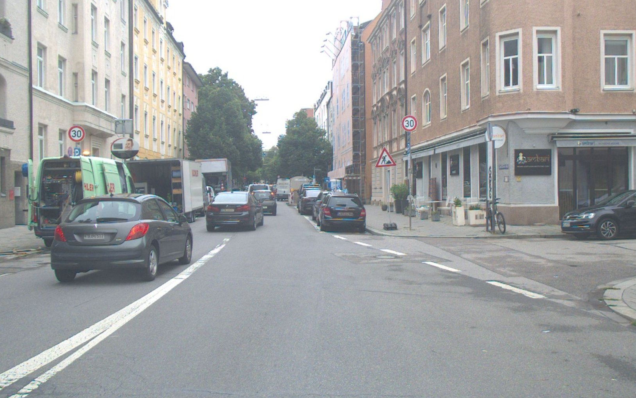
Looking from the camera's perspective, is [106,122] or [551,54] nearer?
[551,54]

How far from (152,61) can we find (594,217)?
45.0 meters

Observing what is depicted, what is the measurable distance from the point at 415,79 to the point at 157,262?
30192 millimetres

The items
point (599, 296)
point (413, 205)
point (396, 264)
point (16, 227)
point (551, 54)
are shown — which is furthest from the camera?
point (413, 205)

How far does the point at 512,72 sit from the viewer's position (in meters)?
23.2

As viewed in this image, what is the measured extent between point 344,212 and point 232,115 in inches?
1883

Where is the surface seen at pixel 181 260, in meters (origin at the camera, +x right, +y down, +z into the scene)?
(-2.86, 1.23, 13.39)

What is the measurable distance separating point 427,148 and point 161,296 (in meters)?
28.0

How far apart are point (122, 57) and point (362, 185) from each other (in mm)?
26726

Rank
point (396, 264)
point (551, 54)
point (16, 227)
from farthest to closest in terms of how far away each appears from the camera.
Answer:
point (16, 227) > point (551, 54) > point (396, 264)

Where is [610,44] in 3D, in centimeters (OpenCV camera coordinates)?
(1098, -550, 2359)

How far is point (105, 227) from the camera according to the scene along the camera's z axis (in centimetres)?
1062

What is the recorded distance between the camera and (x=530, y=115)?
22.6m

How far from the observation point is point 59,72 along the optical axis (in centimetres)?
3233

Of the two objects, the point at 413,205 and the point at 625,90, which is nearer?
the point at 625,90

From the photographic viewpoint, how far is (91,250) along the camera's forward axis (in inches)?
411

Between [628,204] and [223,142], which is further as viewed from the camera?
[223,142]

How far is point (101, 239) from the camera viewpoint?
10.6m

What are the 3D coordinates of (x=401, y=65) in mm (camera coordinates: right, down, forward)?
(5679, -8686, 43095)

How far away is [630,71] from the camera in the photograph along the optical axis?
23439 millimetres

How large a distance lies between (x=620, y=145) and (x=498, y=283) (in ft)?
49.9

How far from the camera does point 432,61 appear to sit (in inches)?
1355

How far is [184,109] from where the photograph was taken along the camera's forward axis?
76.0 m
